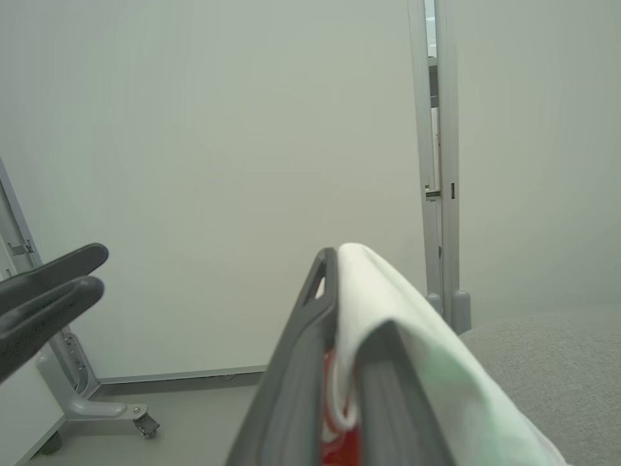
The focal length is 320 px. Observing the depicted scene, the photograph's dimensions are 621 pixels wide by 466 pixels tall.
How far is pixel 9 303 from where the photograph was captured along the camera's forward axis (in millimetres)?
151

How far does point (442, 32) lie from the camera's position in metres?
0.588

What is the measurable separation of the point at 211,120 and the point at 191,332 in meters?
0.535

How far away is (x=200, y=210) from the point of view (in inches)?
29.27

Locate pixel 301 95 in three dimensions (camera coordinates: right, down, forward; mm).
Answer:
(-17, -282, 651)

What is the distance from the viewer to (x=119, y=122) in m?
0.700

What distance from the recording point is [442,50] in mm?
598

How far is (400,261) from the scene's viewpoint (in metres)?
0.731

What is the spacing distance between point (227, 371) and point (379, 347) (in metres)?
0.904

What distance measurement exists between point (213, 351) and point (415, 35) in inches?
34.45

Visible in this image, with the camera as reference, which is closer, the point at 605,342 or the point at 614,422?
the point at 614,422

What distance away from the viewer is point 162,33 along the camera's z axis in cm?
63.8

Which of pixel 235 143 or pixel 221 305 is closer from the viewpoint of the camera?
pixel 235 143

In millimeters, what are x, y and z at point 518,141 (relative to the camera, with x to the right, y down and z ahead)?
(431, -190, 627)

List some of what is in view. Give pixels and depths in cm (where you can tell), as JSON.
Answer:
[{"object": "seat", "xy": [614, 362], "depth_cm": 30.6}, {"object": "white hem", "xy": [381, 310]}]

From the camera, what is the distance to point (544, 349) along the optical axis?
35.4 centimetres

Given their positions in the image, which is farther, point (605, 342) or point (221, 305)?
point (221, 305)

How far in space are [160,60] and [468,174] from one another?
684 mm
